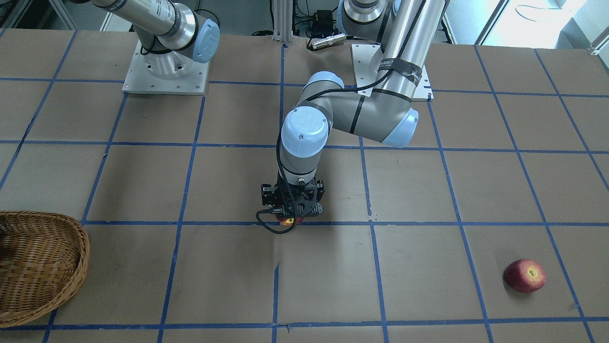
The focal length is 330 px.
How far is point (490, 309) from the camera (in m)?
0.771
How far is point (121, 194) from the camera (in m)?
0.873
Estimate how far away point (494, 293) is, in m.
0.793
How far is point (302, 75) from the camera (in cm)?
111.3
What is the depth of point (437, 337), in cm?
73.9
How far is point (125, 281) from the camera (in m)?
0.767
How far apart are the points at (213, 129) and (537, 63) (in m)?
1.172
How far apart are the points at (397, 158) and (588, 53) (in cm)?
91.8
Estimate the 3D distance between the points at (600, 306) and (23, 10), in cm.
340.9
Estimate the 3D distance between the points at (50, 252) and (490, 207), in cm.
111.1
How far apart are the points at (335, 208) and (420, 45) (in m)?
0.454
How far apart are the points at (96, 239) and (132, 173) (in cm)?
19.1
